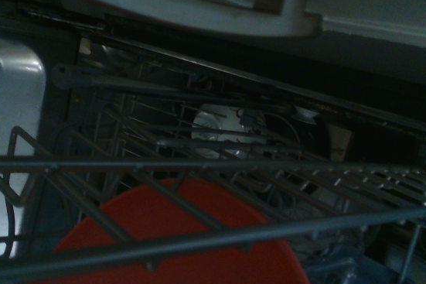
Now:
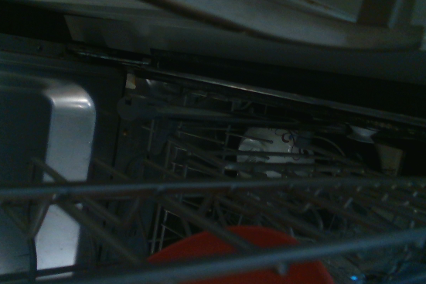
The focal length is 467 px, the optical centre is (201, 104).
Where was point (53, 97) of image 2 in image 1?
[1, 58]
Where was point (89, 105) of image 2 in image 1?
[39, 68]
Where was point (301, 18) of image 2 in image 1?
[177, 0]
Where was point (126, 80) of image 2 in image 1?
[80, 44]
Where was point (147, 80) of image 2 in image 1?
[102, 46]
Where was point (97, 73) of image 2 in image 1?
[49, 36]
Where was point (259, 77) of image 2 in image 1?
[209, 51]
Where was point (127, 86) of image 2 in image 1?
[82, 51]
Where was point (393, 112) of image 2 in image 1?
[330, 94]
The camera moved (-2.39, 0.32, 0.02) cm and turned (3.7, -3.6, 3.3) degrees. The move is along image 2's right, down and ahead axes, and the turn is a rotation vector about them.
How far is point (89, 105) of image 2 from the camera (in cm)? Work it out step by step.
Same point in image 1: (39, 68)
Lens distortion: small
Without the rotation = (39, 68) rotated by (-3.7, 3.6, -3.3) degrees = (71, 107)
Parallax in x = 71 - 89 = -18 px
Pixels from centre = 71 - 201 = -130 px
Depth = (focal length · move right - pixels from centre · move ahead) / parallax = (467 · (-2.39) - (-130) · 0.02) / (-18) = (-1116.13 - (-2.6)) / (-18) = -1113.53 / (-18) = 61.9 cm
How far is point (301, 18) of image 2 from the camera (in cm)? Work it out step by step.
Same point in image 1: (177, 0)
Lens distortion: small
Without the rotation = (177, 0) rotated by (-3.7, 3.6, -3.3) degrees = (201, 32)
Parallax in x = 201 - 301 = -100 px
Pixels from centre = 201 - 201 = 0 px
Depth = (focal length · move right - pixels from centre · move ahead) / parallax = (467 · (-2.39) - 0 · 0.02) / (-100) = (-1116.13 - 0) / (-100) = -1116.13 / (-100) = 11.2 cm
